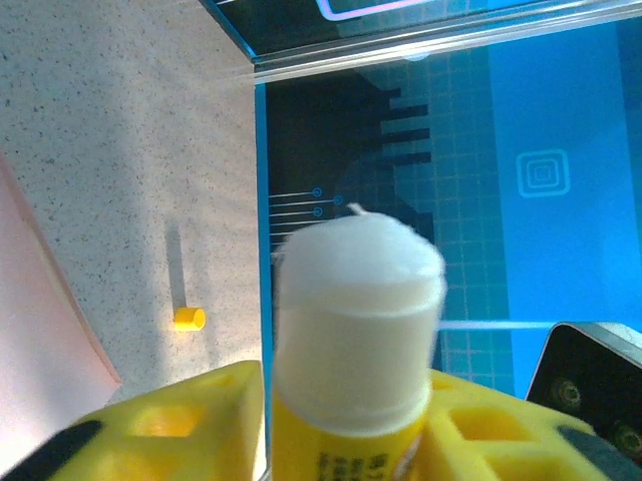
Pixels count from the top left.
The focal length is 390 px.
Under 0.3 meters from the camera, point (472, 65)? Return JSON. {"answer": false}
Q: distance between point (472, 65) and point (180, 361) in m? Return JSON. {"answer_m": 0.657}
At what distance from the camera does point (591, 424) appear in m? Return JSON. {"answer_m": 0.111}
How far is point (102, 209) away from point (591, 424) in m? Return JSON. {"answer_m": 0.371}
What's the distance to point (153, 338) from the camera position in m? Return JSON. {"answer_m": 0.404}
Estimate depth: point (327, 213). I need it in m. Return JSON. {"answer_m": 0.730}
